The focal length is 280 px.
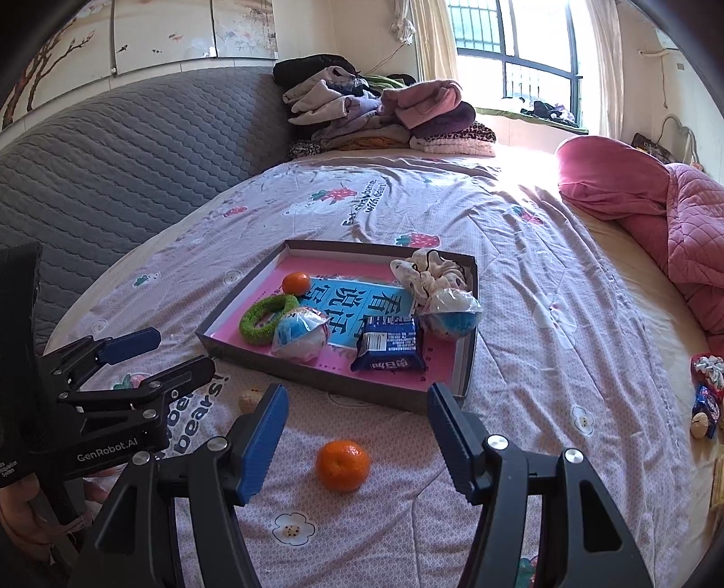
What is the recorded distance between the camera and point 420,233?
1.536 ft

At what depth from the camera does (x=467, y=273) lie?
355mm

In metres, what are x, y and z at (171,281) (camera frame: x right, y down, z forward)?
(-0.358, -0.068, 0.439)

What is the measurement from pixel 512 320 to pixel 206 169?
1056mm

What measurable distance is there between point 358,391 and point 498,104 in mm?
3111

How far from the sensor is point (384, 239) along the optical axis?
466mm

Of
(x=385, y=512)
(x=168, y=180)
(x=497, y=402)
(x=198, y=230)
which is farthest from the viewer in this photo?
(x=168, y=180)

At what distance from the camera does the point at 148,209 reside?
0.626 metres

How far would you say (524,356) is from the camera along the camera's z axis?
0.846 ft

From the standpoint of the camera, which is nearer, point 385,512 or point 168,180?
point 385,512

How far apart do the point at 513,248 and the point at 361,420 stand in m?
0.380

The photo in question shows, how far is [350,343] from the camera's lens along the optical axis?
0.968 feet

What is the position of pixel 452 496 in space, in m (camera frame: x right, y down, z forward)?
(0.070, 0.136, 0.170)

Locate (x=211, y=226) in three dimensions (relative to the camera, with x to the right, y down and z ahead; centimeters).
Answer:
(-36.7, -22.5, 59.7)

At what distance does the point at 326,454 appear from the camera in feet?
0.596

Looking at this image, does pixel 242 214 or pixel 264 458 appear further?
pixel 242 214

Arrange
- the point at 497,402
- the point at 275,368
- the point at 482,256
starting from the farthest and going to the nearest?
the point at 482,256 → the point at 275,368 → the point at 497,402

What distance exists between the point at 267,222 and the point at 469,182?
20.60 inches

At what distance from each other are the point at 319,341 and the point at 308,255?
224 mm

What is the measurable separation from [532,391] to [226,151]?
1198mm

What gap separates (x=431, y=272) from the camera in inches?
12.85

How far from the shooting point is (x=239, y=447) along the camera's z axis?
0.244 ft

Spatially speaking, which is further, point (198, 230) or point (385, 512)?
point (198, 230)
